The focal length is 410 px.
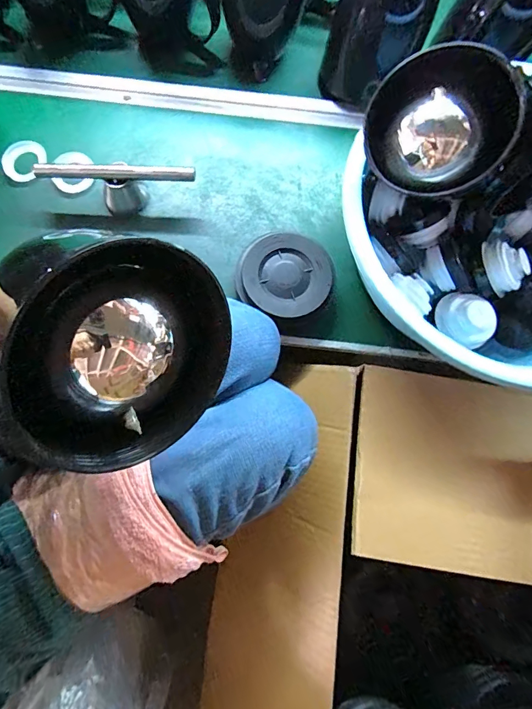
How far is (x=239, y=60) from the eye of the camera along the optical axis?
0.569 meters

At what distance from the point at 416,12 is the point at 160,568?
26.81 inches

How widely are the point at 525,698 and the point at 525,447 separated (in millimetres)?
272

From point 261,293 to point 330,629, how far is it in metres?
0.367

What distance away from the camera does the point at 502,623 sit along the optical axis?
0.552 meters

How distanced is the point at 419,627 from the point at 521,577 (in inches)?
6.19

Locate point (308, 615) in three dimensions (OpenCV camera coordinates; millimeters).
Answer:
(43, 280, 501)

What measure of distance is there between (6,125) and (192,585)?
727 millimetres

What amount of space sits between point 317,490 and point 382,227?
0.325 m

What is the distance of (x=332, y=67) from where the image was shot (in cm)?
55.7

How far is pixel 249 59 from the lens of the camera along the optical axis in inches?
22.27

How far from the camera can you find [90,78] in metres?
0.541

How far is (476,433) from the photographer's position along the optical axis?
1.619 feet

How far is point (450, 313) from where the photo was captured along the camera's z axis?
516 millimetres

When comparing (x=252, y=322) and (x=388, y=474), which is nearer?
(x=252, y=322)

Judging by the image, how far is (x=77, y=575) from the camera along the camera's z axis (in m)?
0.380

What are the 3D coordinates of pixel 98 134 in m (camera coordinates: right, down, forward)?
(-0.254, -0.336, 0.553)

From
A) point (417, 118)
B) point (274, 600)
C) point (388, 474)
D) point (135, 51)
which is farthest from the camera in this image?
point (135, 51)

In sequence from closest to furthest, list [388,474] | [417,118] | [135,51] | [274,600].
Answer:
[417,118] → [388,474] → [274,600] → [135,51]

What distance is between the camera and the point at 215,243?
1.755 feet

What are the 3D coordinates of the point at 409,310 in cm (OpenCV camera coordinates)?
(15.4, -5.4, 45.4)

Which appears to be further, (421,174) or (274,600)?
(274,600)

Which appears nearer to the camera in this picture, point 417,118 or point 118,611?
point 417,118
